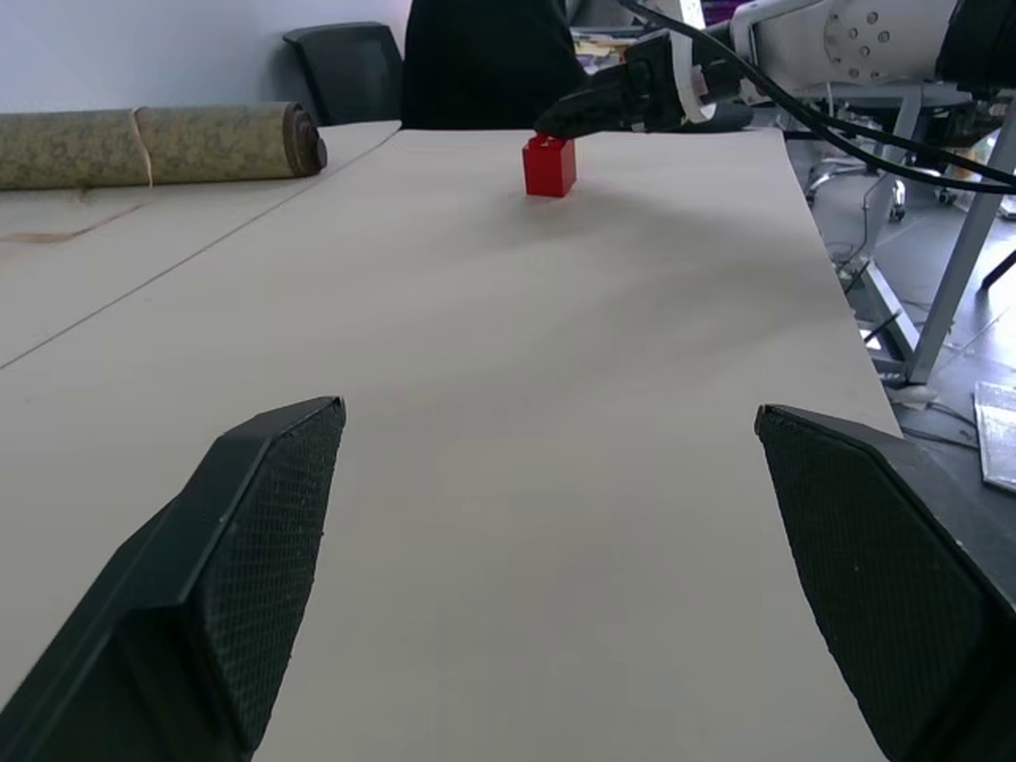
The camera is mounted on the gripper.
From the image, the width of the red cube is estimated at 43 mm.
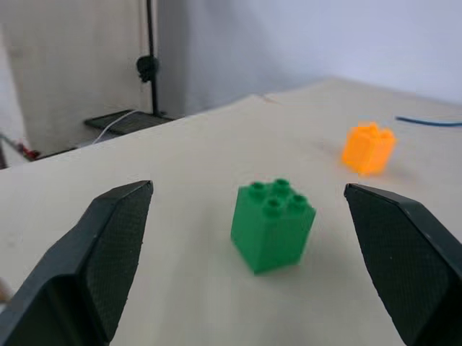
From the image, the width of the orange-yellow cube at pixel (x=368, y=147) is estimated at 43 mm.
